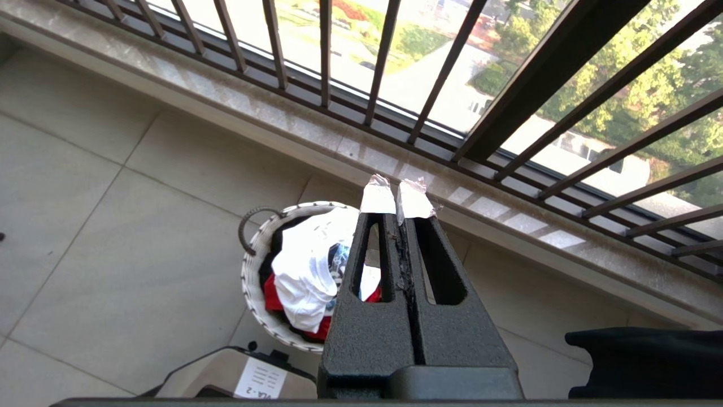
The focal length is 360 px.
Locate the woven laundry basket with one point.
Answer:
(253,265)

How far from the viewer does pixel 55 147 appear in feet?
3.42

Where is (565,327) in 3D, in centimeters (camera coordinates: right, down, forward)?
(60.3, 36.3, 110.3)

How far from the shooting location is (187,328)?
102.1 centimetres

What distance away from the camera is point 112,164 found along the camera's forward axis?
104.3 centimetres

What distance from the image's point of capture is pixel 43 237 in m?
1.02

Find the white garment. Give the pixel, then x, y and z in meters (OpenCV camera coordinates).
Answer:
[308, 271], at (-0.109, 0.121, 0.688)

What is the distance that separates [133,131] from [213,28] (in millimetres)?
441

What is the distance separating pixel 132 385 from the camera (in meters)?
1.01

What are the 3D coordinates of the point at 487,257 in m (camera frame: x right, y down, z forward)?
(0.370, 0.153, 1.118)

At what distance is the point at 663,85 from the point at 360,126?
543 millimetres

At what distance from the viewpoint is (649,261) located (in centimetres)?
89.4

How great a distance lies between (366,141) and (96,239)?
82.2cm

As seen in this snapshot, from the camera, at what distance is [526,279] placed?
1117mm

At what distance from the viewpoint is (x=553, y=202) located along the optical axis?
863 mm

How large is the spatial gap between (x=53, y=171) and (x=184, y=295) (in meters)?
0.52
